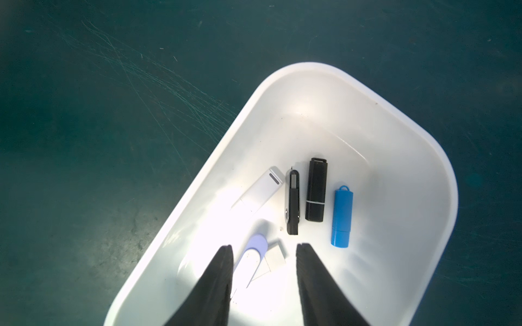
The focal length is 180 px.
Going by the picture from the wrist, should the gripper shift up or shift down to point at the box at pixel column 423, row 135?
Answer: up
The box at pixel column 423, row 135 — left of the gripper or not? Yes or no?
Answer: no
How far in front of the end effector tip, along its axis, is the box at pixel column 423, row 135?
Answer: 66 millimetres
